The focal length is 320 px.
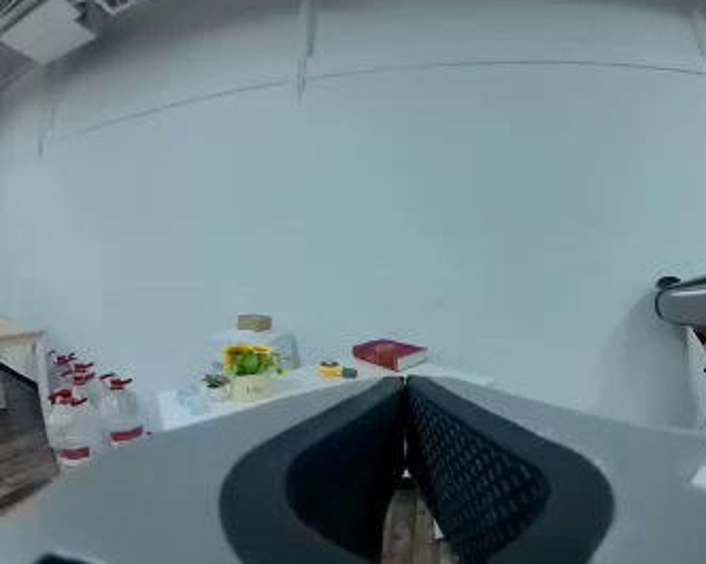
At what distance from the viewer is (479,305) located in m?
1.49

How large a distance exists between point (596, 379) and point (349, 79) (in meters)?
2.09

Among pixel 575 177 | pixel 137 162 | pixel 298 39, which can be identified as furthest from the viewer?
pixel 137 162

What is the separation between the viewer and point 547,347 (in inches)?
56.35

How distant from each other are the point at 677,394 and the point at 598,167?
1382mm

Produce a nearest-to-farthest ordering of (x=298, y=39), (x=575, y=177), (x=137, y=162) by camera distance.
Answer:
(x=575, y=177) < (x=298, y=39) < (x=137, y=162)

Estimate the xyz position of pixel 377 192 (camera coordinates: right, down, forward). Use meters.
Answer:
(0.117, -0.446, 1.564)

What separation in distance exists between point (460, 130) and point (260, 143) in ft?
3.66

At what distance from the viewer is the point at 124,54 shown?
1.99 m

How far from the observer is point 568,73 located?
4.034 feet

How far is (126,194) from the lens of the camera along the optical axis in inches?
79.01

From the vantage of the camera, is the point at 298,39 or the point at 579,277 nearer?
the point at 579,277

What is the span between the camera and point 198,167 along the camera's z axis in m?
1.83

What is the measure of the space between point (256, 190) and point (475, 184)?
1.18m

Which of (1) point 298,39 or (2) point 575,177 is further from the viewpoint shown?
(1) point 298,39

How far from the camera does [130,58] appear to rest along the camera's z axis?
77.32 inches

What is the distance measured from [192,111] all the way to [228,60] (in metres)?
0.41

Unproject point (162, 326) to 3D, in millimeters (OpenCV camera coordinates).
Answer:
(-1208, 316, 1990)

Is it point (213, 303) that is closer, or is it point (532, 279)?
point (532, 279)

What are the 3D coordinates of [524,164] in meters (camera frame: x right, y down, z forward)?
(0.842, -0.559, 1.361)

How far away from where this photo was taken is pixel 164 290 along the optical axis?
195.8 centimetres

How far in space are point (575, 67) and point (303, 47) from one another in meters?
1.59

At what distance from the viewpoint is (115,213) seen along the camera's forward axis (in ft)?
6.71
